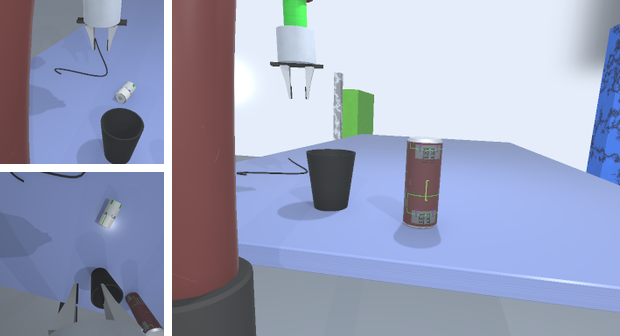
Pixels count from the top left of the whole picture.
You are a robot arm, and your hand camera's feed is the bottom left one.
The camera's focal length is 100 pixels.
Estimate how far from the lens the point at x=149, y=224 is. Answer in a sentence.
Answer:
The point at x=149, y=224 appears at a camera distance of 11.4 in.
Could you check which is nearer to the camera, the cup seen at x=107, y=280 or the can seen at x=143, y=315? Answer in a sentence.
Answer:
Of the two, the cup seen at x=107, y=280 and the can seen at x=143, y=315, the one nearest the camera is the cup.
So how far is the cup seen at x=107, y=280 from the battery seen at x=110, y=213? Answer in a sentence.
Answer:
The vector from the cup seen at x=107, y=280 to the battery seen at x=110, y=213 has a length of 6.5 in.
please estimate depth for the point at x=39, y=285
Answer in a sentence.
Answer:
The distance from the camera to the point at x=39, y=285 is 14.1 in.
Using depth, how far is the point at x=149, y=224 from the can seen at x=143, y=315? Answer in a sentence.
Answer:
The estimated distance from the can seen at x=143, y=315 to the point at x=149, y=224 is 10.4 in.
Is the gap between the camera and the battery seen at x=110, y=213 smaller than 20 in? Yes or no?
Answer:
yes
